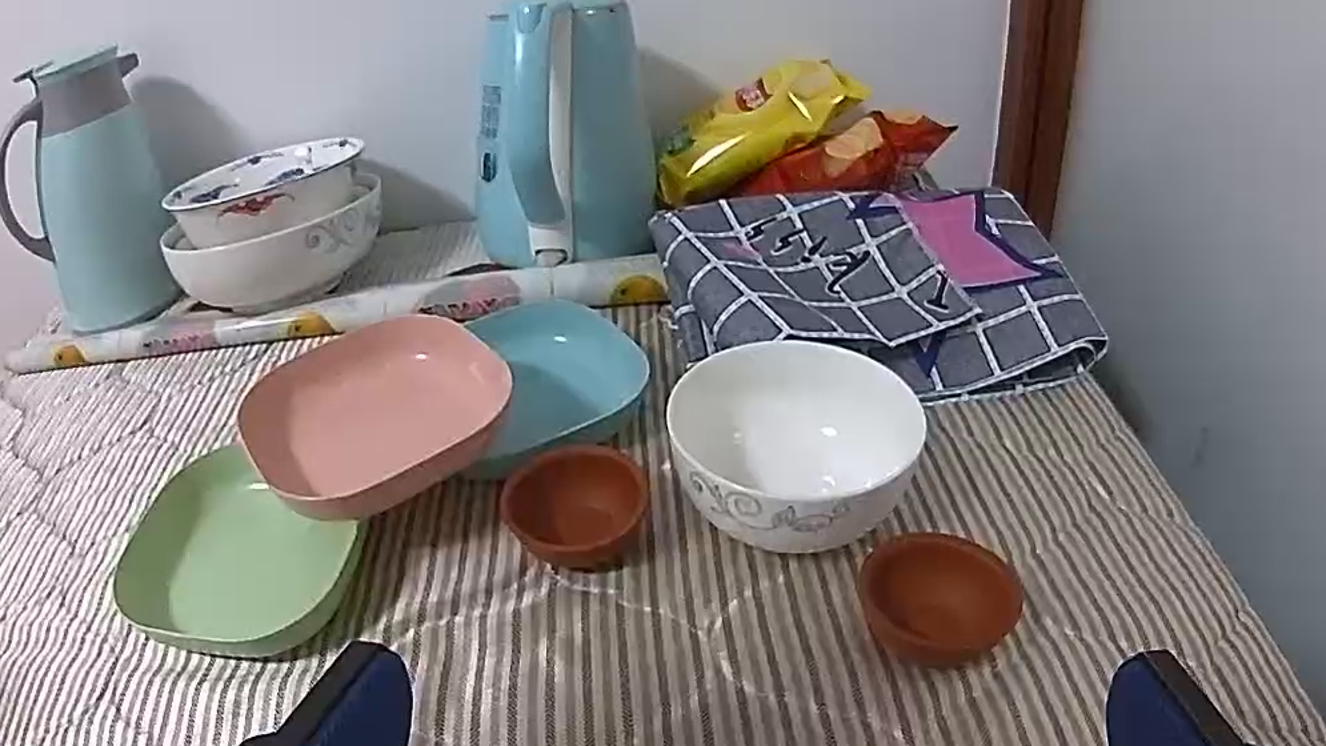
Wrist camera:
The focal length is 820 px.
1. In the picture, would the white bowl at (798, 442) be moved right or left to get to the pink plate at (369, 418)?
left
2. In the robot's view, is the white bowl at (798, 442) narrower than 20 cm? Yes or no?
yes
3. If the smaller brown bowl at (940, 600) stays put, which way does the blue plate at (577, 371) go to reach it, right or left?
right
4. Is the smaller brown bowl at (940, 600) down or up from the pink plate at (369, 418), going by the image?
down
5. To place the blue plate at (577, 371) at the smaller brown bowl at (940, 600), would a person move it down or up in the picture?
down
